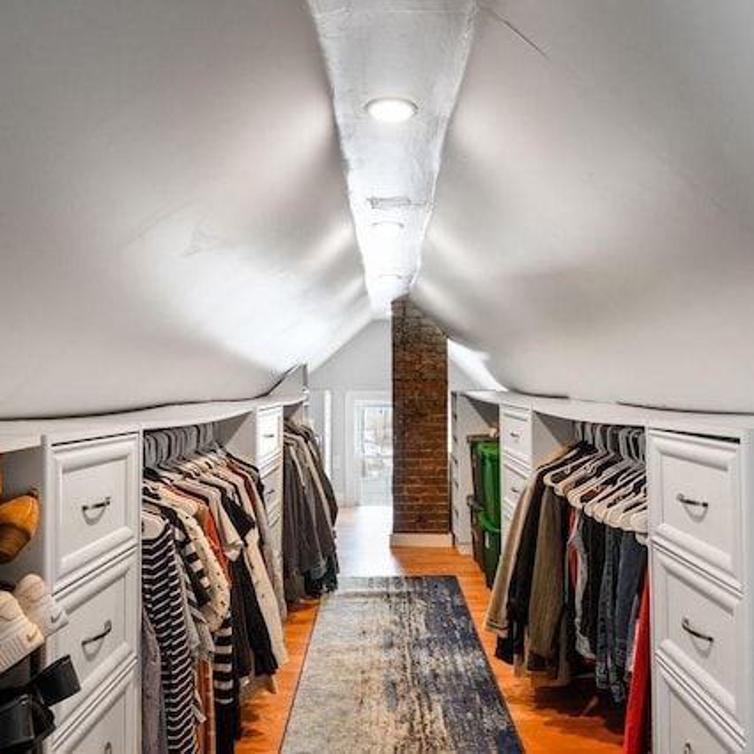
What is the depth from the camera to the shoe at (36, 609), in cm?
137.6
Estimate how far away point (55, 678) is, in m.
1.325
